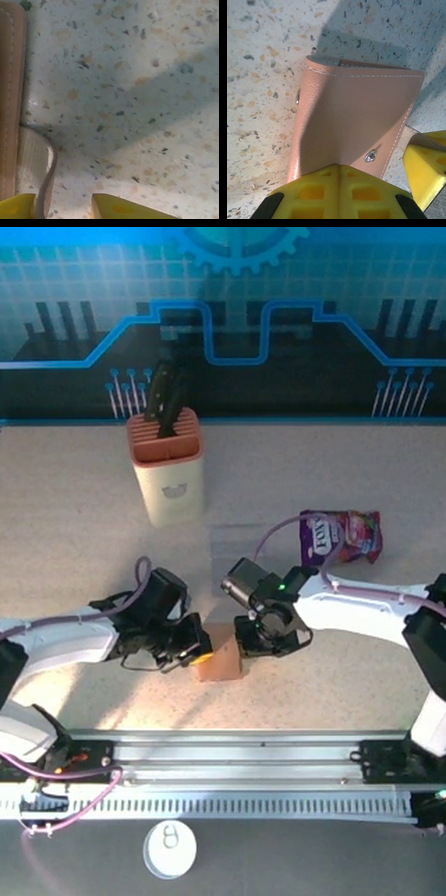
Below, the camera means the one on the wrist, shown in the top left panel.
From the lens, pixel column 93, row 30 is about 9 cm away.
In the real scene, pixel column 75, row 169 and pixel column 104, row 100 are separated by 3 cm, point to point.
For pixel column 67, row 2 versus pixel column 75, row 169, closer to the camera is pixel column 67, row 2.
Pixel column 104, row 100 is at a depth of 10 cm.
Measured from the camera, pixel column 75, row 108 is 10 cm away.
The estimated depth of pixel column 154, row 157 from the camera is 10 cm.
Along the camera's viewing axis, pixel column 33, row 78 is 10 cm out.
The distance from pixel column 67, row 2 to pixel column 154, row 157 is 6 cm.
